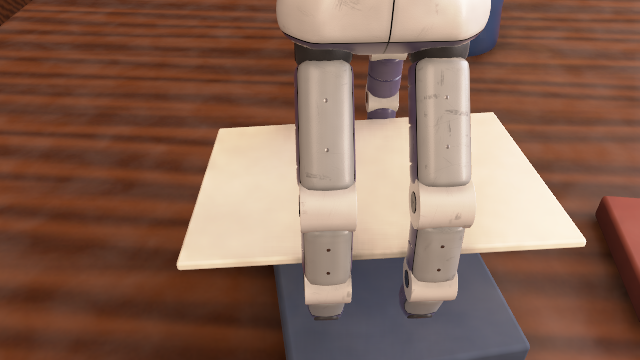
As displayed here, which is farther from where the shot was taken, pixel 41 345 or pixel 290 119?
pixel 290 119

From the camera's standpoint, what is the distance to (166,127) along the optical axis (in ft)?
2.04

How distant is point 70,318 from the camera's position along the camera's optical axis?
0.41m

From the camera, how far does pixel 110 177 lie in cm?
54.9

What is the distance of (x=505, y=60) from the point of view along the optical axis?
75.6 cm

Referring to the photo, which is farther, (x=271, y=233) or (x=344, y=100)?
(x=271, y=233)

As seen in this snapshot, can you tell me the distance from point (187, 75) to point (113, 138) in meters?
0.16

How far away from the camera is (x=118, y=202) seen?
0.52 meters

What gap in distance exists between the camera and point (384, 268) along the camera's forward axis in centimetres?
39.9

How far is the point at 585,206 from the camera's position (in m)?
0.51

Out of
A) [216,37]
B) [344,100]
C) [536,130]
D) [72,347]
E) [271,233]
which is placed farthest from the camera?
[216,37]

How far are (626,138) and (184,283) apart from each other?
1.672ft

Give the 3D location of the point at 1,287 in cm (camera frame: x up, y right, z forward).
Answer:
(-8.9, -26.4, 43.6)

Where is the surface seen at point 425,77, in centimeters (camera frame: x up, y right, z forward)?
(5.0, 5.2, 25.7)

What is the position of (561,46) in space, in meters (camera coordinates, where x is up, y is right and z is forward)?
(0.201, 0.363, 0.792)

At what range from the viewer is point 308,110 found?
0.26 metres

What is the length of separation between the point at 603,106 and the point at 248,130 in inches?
18.34

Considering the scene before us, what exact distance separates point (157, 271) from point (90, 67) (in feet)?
1.38

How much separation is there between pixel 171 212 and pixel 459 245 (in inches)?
12.51

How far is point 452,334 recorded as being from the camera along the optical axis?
0.35m

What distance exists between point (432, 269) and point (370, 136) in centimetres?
17.2

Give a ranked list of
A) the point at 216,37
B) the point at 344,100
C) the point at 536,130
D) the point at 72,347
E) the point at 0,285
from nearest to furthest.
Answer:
the point at 344,100 → the point at 72,347 → the point at 0,285 → the point at 536,130 → the point at 216,37

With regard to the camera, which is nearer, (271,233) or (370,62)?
(271,233)
